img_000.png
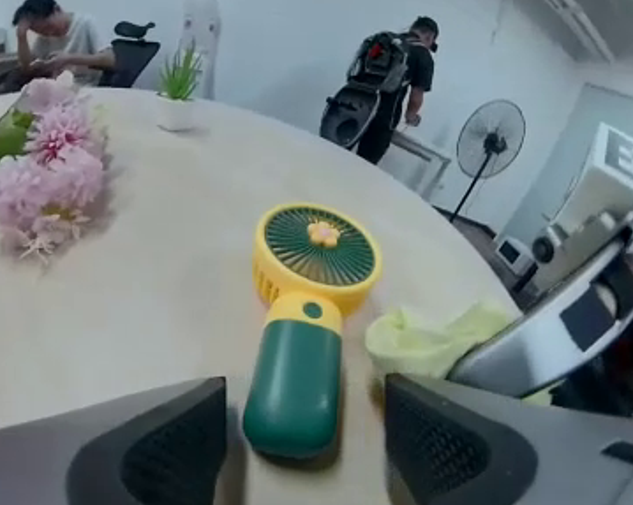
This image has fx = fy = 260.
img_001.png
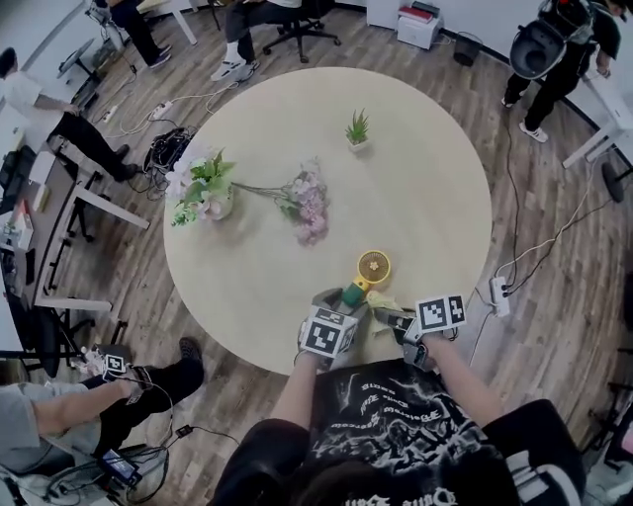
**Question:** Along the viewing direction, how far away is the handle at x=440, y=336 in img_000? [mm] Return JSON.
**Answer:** {"estimate_mm": 112}

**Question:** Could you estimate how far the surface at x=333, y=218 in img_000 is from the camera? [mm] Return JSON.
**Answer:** {"estimate_mm": 173}

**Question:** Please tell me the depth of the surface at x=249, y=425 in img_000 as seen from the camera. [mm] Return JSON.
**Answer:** {"estimate_mm": 85}

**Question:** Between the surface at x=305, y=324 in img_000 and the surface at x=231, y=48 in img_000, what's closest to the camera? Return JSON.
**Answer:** {"estimate": "surface at x=305, y=324 in img_000"}

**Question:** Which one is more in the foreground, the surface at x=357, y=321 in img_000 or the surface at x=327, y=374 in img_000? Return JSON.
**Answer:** {"estimate": "surface at x=327, y=374 in img_000"}

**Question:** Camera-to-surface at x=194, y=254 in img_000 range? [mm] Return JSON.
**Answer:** {"estimate_mm": 171}

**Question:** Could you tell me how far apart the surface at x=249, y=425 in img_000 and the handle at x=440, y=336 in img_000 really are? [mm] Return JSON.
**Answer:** {"estimate_mm": 87}

